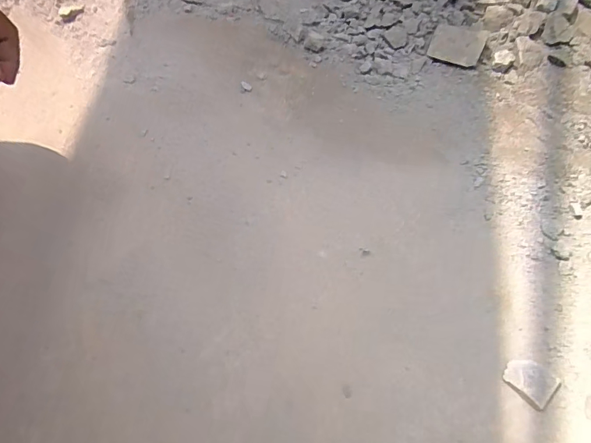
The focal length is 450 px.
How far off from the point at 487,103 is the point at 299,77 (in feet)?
0.93

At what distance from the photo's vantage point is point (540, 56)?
2.235 feet

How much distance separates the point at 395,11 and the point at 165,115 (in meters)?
0.40

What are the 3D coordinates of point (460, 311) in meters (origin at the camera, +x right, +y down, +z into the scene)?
(0.193, 0.105, 0.522)

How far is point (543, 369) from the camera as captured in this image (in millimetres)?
489

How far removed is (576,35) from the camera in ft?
2.31

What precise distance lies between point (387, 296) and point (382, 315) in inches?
0.94

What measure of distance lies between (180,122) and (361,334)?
372 mm

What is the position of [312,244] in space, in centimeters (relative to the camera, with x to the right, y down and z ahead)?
(2.2, 2.7, 55.1)

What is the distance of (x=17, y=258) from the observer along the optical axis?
55.7 cm

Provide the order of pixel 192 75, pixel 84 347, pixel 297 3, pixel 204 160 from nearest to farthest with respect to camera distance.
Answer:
1. pixel 84 347
2. pixel 204 160
3. pixel 192 75
4. pixel 297 3

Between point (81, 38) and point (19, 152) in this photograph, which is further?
point (81, 38)

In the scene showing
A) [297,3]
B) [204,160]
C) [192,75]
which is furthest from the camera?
[297,3]

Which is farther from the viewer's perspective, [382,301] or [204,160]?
[204,160]

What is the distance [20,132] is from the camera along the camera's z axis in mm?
626

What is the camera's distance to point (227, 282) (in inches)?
20.94

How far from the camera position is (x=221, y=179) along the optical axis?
0.59 meters

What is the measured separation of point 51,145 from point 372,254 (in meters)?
0.45

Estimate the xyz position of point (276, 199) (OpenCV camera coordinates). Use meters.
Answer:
(-0.024, -0.029, 0.582)

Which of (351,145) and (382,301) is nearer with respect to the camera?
(382,301)

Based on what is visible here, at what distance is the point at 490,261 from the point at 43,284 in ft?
1.74

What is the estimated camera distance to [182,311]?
1.701ft

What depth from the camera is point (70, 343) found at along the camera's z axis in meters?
0.51
